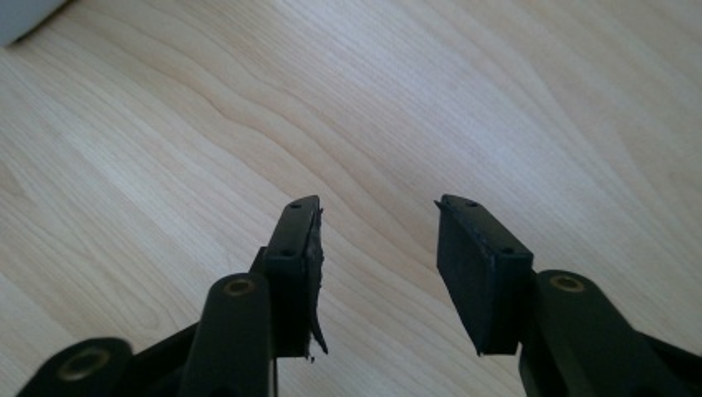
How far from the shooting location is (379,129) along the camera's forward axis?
0.194 metres

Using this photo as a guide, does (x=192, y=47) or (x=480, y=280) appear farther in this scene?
(x=192, y=47)

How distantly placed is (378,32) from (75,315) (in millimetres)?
226

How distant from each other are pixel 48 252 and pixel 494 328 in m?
0.230

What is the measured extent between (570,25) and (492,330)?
19.3 cm

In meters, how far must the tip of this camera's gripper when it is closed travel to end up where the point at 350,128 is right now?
0.094

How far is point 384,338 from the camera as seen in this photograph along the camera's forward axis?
0.620 feet

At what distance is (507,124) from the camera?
19.2 cm

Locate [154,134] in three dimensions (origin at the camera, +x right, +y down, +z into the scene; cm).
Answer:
(-10.8, -3.5, 19.7)

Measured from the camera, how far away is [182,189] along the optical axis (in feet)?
0.641

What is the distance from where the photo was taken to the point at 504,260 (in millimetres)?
70

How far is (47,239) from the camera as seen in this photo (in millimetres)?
196

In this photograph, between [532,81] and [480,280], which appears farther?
[532,81]

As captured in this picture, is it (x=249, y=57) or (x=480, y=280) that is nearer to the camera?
(x=480, y=280)

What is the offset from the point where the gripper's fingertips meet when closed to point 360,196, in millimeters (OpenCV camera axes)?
(-4, -8, 80)

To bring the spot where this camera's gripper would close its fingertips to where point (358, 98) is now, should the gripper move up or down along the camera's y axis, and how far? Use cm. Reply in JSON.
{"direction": "up", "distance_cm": 6.1}

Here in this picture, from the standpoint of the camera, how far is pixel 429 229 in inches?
7.52

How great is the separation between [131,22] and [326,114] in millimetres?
122

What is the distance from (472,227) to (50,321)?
229mm

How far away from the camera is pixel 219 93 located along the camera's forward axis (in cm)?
19.7

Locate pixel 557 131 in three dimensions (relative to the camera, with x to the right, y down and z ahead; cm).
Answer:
(11.1, -3.6, 19.2)

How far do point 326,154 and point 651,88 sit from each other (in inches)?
6.99

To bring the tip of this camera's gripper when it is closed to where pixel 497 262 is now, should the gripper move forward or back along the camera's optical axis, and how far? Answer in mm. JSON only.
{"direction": "back", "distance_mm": 43}

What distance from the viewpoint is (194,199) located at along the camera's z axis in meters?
0.195

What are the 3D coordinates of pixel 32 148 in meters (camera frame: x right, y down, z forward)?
(-0.177, -0.028, 0.198)
